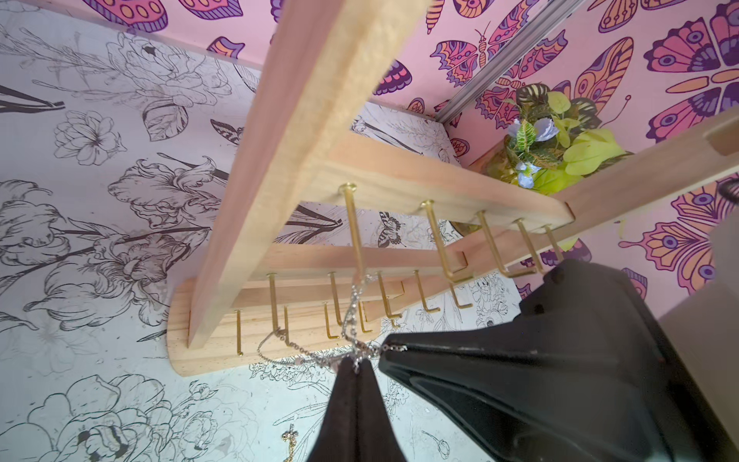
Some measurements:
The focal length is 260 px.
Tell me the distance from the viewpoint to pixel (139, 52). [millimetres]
342 mm.
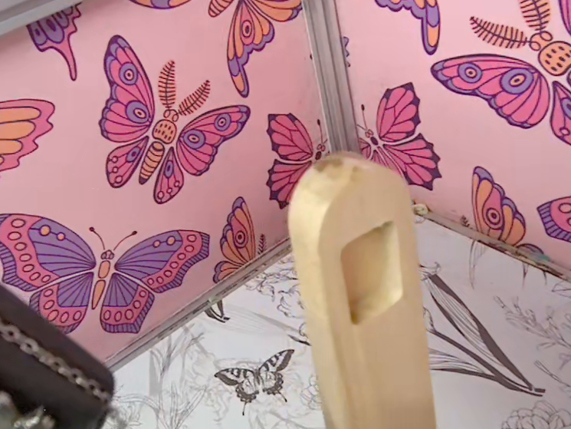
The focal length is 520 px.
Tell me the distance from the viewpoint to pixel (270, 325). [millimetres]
620 mm.
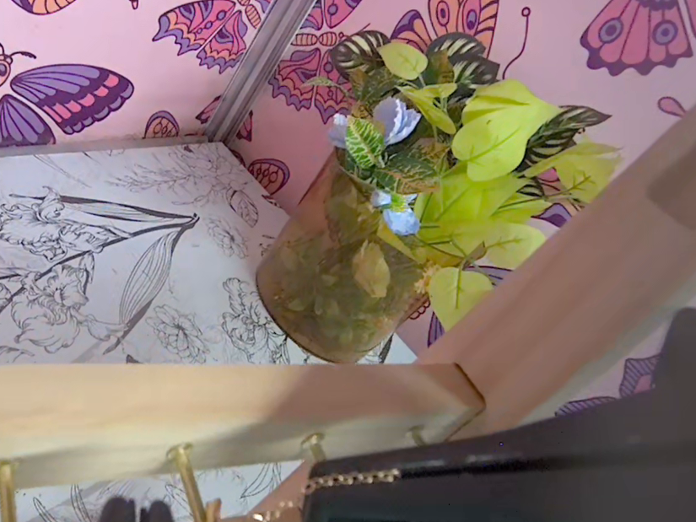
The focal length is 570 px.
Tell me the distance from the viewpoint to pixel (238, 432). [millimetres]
131 mm.
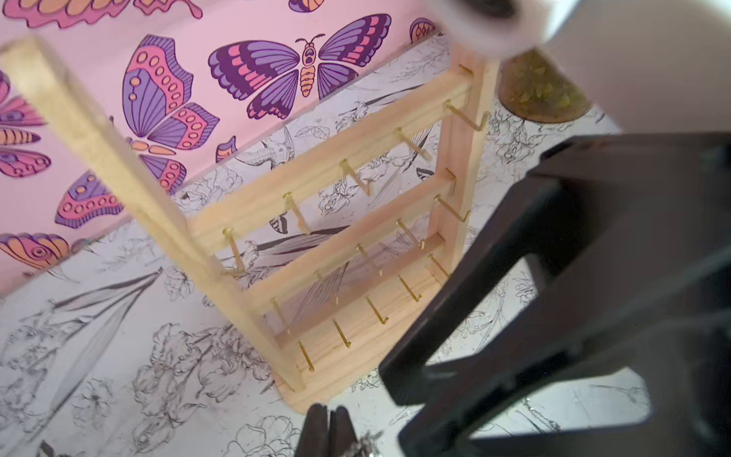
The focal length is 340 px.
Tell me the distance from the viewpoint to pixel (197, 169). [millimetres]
599 mm.
